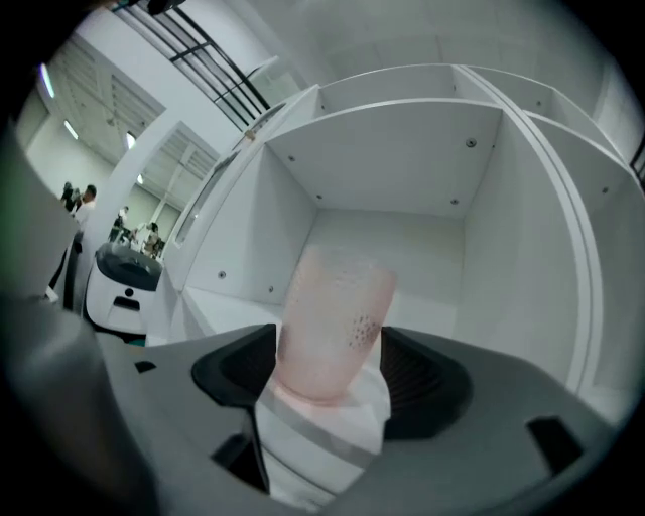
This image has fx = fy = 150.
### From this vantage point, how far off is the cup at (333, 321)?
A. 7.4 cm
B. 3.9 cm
A

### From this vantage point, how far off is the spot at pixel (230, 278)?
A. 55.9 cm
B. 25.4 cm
B

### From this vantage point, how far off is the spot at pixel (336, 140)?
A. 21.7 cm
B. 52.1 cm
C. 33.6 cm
A

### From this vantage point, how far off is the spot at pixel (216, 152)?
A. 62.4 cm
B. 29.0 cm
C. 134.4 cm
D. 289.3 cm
C

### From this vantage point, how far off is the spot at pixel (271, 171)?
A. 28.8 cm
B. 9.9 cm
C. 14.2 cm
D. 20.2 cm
A

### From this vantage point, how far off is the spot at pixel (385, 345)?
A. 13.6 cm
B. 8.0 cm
B

